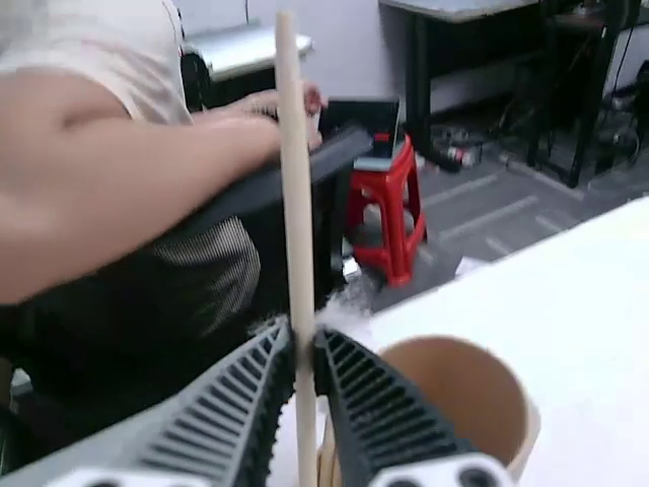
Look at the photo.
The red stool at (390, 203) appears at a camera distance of 1.41 m.
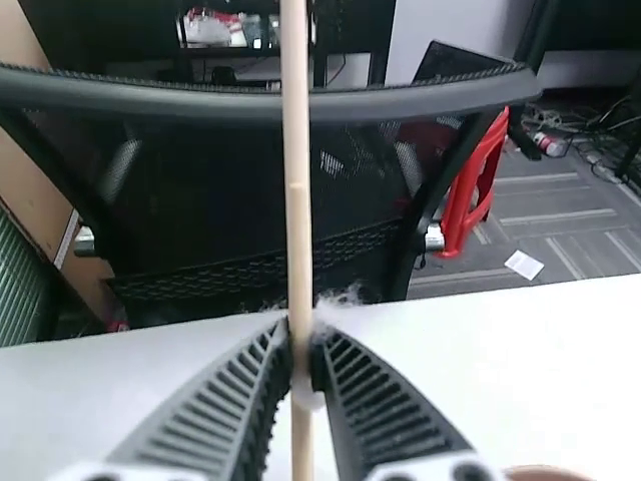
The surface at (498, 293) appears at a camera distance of 0.43 m.
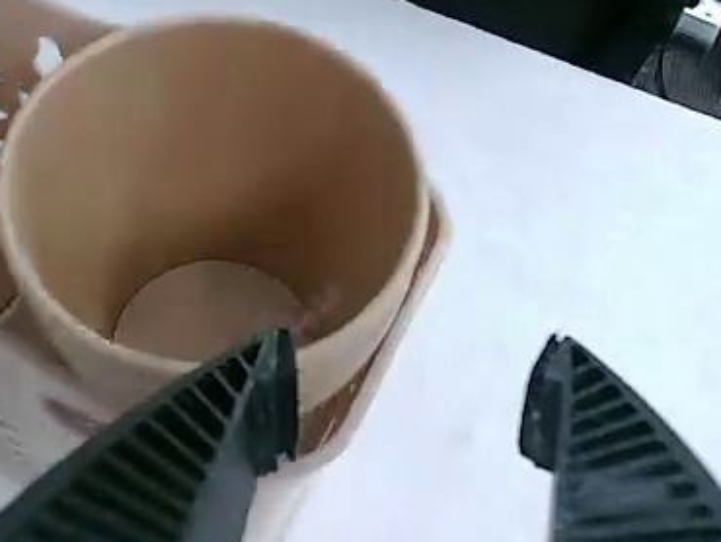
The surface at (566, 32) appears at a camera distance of 0.66 m.
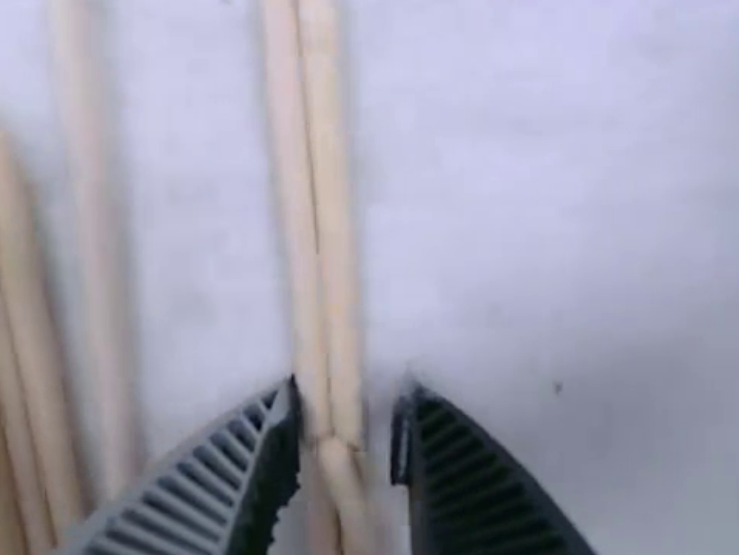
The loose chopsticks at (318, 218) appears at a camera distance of 0.13 m.
